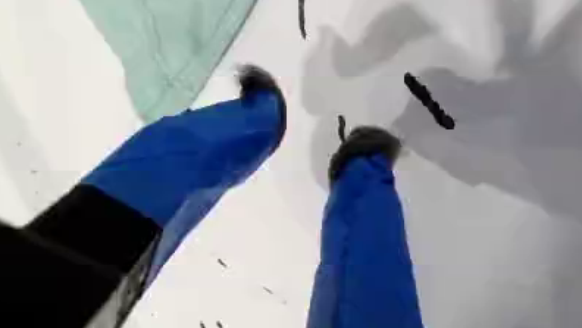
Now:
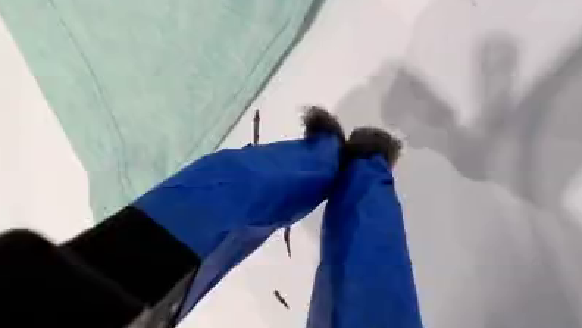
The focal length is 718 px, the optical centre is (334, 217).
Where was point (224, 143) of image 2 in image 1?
[252, 17]
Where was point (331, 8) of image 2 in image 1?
out of view
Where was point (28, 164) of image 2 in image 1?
[58, 69]
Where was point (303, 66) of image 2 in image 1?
out of view
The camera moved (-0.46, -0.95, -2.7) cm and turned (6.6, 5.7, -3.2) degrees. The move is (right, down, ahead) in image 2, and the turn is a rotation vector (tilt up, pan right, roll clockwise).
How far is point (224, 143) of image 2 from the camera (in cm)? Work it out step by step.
Match in image 1: (252, 17)
Lens distortion: small
Without the rotation = (252, 17) rotated by (-6.6, -5.7, 3.2) degrees = (191, 95)
Parallax in y = 95 - 143 = -48 px
Pixels from centre = 95 - 217 = -122 px
Depth = (focal length · move down - pixels from centre · move ahead) / parallax = (718 · (-0.95) - (-122) · (-2.7)) / (-48) = (-682.1 - 329.4) / (-48) = -1011.5 / (-48) = 21.1 cm
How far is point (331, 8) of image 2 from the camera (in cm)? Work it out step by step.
Match in image 1: out of view, so can't triangulate
Depth by eye ≈ 18.2 cm
